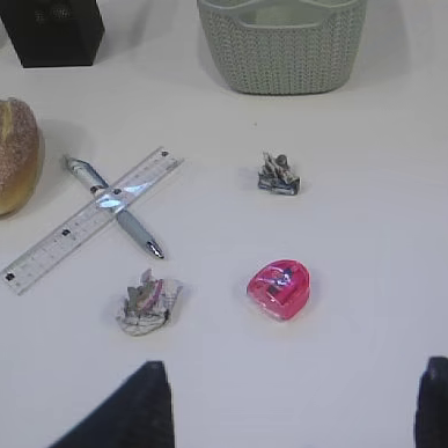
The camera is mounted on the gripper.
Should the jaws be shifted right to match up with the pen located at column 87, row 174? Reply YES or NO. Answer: NO.
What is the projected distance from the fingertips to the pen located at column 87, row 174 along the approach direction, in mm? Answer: 358 mm ahead.
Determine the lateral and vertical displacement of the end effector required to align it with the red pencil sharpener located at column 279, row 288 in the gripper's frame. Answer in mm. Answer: Shift 3 mm to the left and 104 mm down.
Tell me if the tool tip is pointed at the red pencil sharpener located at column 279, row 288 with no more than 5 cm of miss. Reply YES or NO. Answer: NO.
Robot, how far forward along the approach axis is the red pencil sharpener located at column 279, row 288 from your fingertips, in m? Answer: 0.238 m.
